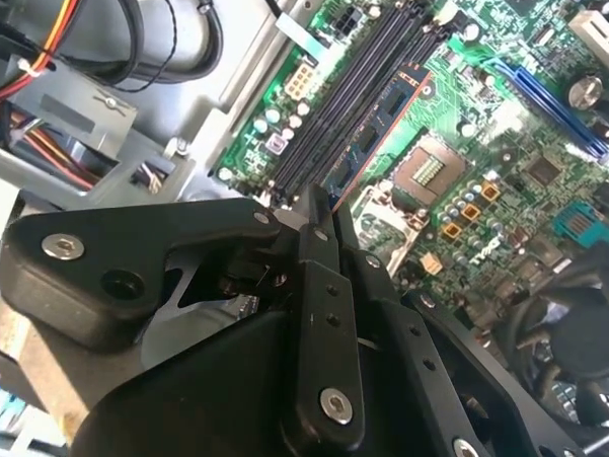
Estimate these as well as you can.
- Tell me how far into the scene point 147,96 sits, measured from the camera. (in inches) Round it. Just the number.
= 10
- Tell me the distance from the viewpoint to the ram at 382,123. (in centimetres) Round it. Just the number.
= 15
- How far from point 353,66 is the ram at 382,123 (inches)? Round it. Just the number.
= 4
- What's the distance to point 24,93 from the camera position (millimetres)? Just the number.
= 198
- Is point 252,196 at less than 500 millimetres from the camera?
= yes
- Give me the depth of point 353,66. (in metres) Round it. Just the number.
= 0.23
